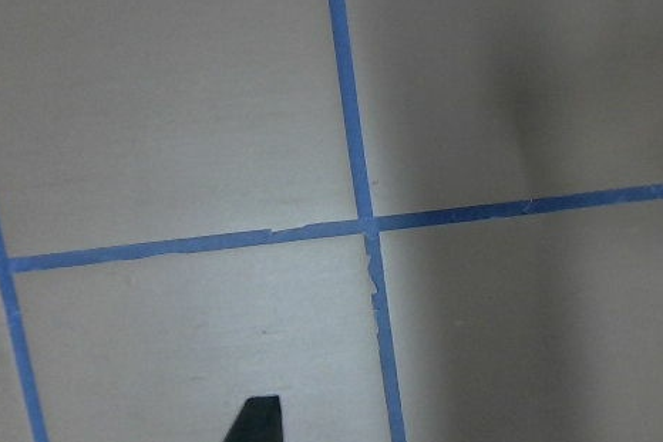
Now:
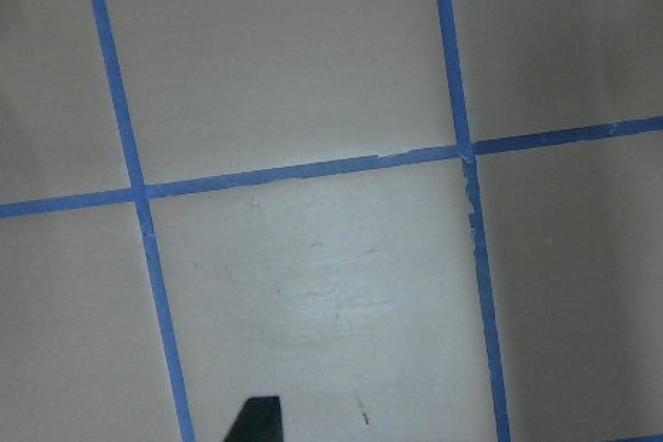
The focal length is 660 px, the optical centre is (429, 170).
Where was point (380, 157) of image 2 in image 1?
[273, 231]
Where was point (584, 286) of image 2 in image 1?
[496, 373]
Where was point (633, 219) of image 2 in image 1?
[550, 302]
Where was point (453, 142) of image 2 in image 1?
[354, 217]
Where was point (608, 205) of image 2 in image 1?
[523, 287]
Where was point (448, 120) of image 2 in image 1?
[350, 192]
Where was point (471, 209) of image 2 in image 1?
[374, 289]
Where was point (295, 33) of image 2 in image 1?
[178, 94]
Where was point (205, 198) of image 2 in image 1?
[77, 273]
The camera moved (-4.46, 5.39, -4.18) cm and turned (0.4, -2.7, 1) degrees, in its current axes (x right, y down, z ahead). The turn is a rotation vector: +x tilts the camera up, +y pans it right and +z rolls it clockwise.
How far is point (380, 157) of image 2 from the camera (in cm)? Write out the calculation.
In image 1: (273, 231)
Lens distortion: small
Without the rotation = (273, 231) rotated by (-0.4, 2.7, -1) degrees = (307, 237)
Shift in y = 237 - 157 = 80 px
Pixels from centre = 237 - 170 = 67 px
Depth = (focal length × move down - pixels from centre × move ahead) / shift = (660 × 5.39 - 67 × (-4.18)) / 80 = (3557.4 - (-280.06)) / 80 = 3837.46 / 80 = 48.0 cm
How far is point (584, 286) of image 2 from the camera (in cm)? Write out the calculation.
In image 1: (496, 373)
Lens distortion: small
Without the rotation = (496, 373) rotated by (-0.4, 2.7, -1) degrees = (531, 378)
Shift in y = 378 - 286 = 92 px
Pixels from centre = 378 - 170 = 208 px
Depth = (focal length × move down - pixels from centre × move ahead) / shift = (660 × 5.39 - 208 × (-4.18)) / 92 = (3557.4 - (-869.44)) / 92 = 4426.84 / 92 = 48.1 cm
